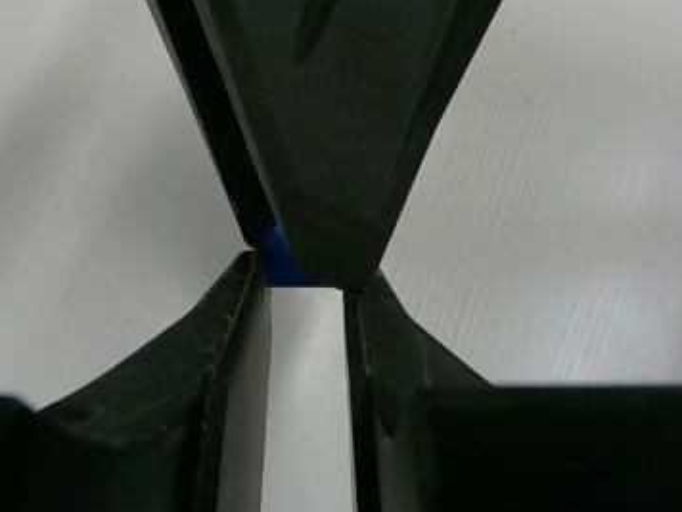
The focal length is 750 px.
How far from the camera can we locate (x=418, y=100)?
0.113 metres

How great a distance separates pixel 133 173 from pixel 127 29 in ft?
0.259

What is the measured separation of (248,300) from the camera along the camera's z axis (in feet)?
0.386

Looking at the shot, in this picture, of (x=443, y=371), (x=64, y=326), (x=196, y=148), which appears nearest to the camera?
(x=443, y=371)

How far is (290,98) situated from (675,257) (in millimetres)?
350

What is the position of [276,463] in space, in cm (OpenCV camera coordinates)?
(-2.9, 9.4, 35.5)

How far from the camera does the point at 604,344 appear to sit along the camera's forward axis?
387mm

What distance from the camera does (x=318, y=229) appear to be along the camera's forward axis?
0.363 feet

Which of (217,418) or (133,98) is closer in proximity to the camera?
(217,418)

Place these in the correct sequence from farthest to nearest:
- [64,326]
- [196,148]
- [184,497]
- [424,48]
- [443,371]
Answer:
[196,148] → [64,326] → [424,48] → [443,371] → [184,497]

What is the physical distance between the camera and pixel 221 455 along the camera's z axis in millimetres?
86

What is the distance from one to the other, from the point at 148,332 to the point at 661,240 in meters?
0.270

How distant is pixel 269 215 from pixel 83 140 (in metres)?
0.252

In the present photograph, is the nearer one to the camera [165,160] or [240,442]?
[240,442]

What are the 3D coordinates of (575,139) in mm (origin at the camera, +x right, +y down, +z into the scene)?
(129, -64, 407)

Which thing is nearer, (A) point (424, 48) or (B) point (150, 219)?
(A) point (424, 48)

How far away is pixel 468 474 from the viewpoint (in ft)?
0.109

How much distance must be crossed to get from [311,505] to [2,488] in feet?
1.080

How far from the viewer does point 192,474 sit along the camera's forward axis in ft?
0.235

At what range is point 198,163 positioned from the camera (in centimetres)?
37.5

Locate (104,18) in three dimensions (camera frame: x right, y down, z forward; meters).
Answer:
(-0.124, -0.125, 0.383)

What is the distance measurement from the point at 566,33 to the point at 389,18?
345 millimetres

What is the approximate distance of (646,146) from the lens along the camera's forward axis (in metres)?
0.412
